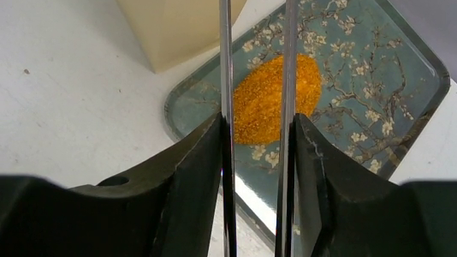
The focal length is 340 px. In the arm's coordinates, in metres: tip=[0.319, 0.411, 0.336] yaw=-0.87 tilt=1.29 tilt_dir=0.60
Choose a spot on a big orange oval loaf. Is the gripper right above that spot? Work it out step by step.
Big orange oval loaf: at (272, 96)
Where the gripper would land: (185, 182)
Error right in the picture ≈ 0.092 m
Error up in the picture ≈ 0.104 m
Picture right, in the arm's axes = (cos(yaw), sin(yaw)) = (cos(-0.87), sin(-0.87)) = (0.645, -0.764)
Picture up, in the arm's axes = (-sin(yaw), cos(yaw)) = (0.764, 0.645)
Move = error right × picture right + error up × picture up = 0.092 × (0.645, -0.764) + 0.104 × (0.764, 0.645) = (0.139, -0.003) m
Goal = tip + move = (0.319, 0.411) + (0.139, -0.003) = (0.458, 0.408) m
Length of the move = √(0.139² + (-0.003)²) = 0.139 m
Lined up (within 0.02 m)? 0.139 ≥ 0.02, so no
